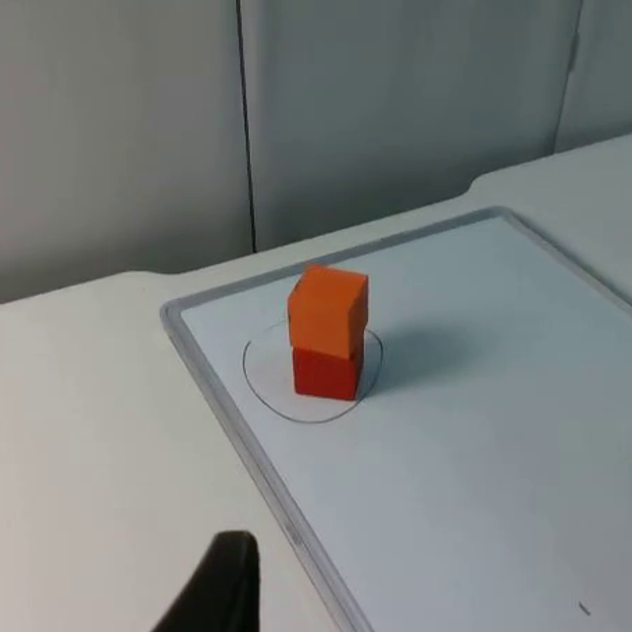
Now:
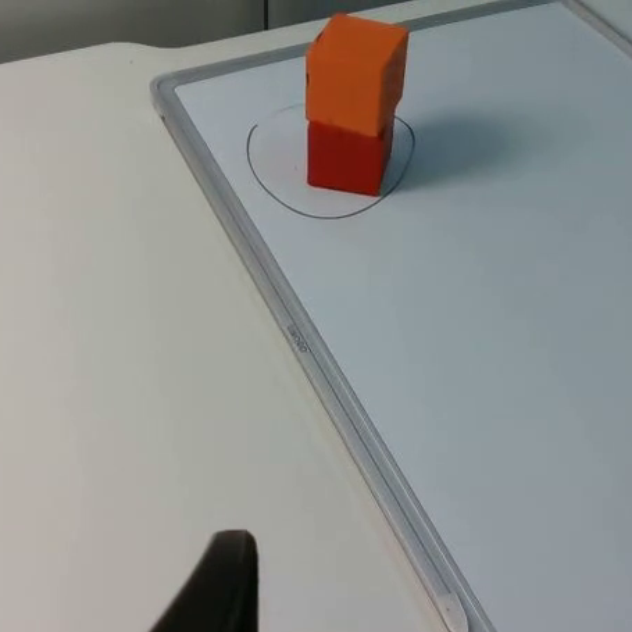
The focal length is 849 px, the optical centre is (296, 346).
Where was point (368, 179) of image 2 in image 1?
[345, 389]
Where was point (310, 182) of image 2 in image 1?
[297, 391]
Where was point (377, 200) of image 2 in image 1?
[353, 404]
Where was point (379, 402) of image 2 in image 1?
[363, 588]
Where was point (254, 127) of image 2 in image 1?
[248, 343]
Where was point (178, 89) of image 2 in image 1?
[183, 313]
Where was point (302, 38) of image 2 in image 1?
[285, 261]
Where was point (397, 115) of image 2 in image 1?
[367, 333]
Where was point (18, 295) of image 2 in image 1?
[56, 506]
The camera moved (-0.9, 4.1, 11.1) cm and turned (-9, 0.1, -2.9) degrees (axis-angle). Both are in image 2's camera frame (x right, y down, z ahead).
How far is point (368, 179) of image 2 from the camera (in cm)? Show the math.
Match in image 1: (345, 389)
Lens distortion: small
Without the rotation = (345, 389) rotated by (9, -0.1, 2.9) degrees = (345, 258)
Shift in y = 258 - 179 = 79 px
Pixels from centre = 258 - 346 = -88 px
Depth = (focal length · move down - pixels from centre · move ahead) / shift = (849 · 4.1 - (-88) · 11.1) / 79 = (3480.9 - (-976.8)) / 79 = 4457.7 / 79 = 56.4 cm
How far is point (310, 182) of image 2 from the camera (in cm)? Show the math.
Match in image 1: (297, 391)
Lens distortion: small
Without the rotation = (297, 391) rotated by (9, -0.1, 2.9) degrees = (297, 257)
Shift in y = 257 - 182 = 75 px
Pixels from centre = 257 - 346 = -89 px
Depth = (focal length · move down - pixels from centre · move ahead) / shift = (849 · 4.1 - (-89) · 11.1) / 75 = (3480.9 - (-987.9)) / 75 = 4468.8 / 75 = 59.6 cm
